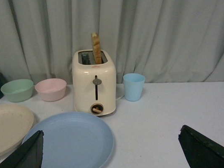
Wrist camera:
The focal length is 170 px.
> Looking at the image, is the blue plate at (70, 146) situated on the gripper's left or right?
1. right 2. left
2
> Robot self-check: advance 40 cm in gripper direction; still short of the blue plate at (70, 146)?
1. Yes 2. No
2
